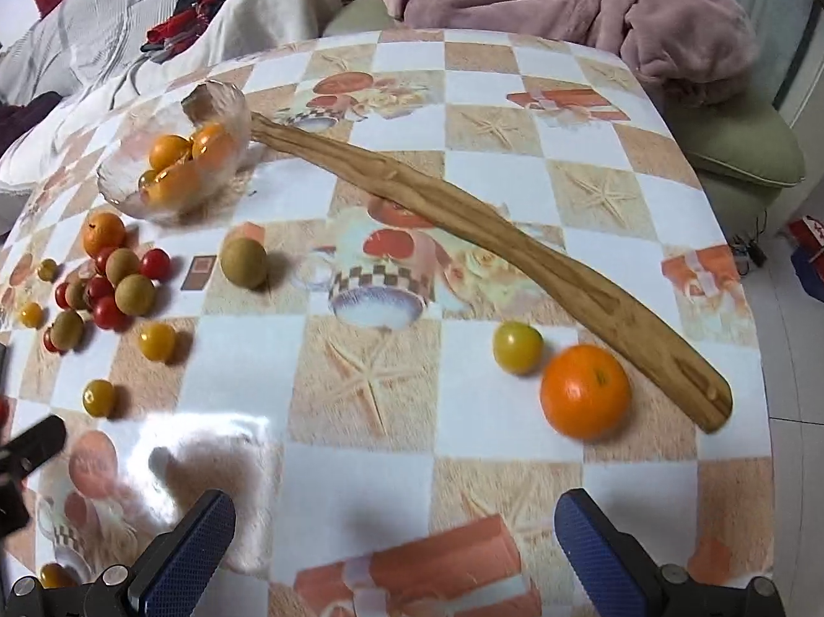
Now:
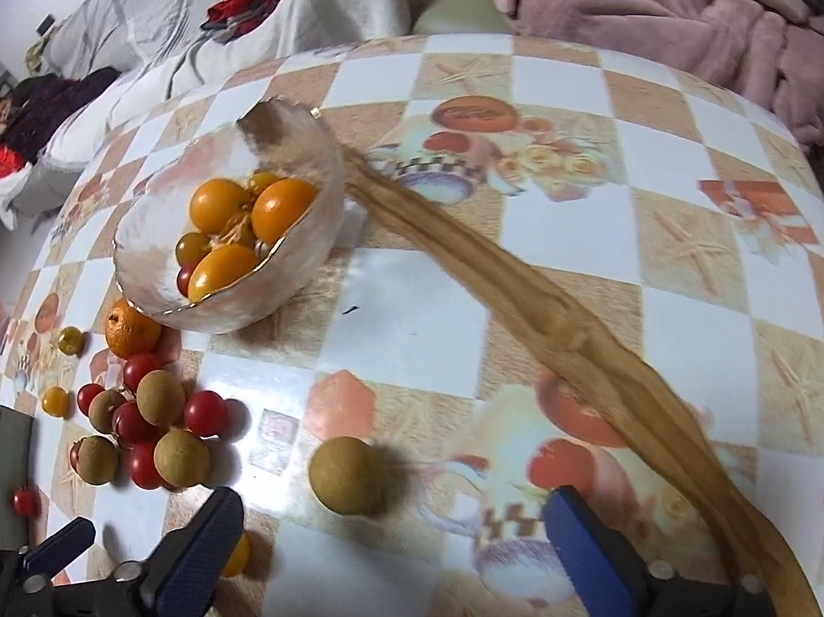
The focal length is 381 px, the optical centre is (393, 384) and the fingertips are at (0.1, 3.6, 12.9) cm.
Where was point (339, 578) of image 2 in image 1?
[237, 340]
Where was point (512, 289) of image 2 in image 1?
[350, 160]
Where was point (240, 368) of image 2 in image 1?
[179, 239]
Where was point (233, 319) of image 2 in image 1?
[176, 210]
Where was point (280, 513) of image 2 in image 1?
[200, 312]
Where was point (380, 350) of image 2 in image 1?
[269, 207]
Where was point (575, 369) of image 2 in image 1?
[389, 188]
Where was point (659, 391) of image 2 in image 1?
[453, 191]
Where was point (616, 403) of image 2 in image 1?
[419, 201]
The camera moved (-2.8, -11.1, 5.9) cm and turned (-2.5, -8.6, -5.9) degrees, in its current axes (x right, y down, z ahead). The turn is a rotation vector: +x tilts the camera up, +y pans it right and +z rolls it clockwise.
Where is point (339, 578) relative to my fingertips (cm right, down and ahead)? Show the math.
In image 1: (237, 340)
Lens distortion: too large to triangulate
Depth: about 13.2 cm
Right of the camera: about -2.1 cm
Down from the camera: about 7.5 cm
From the fingertips = (right, down, depth) - fingertips = (-2.1, 7.5, 13.2) - (0.1, 3.6, 12.9) = (-2.2, 3.9, 0.3) cm
Between the fingers? no
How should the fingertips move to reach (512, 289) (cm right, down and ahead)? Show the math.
In image 1: (350, 160)
Lens distortion: too large to triangulate
Depth: about 14.0 cm
Right of the camera: about 4.6 cm
Down from the camera: about -3.7 cm
From the fingertips = (right, down, depth) - fingertips = (4.6, -3.7, 14.0) - (0.1, 3.6, 12.9) = (4.5, -7.3, 1.1) cm
Between the fingers? no
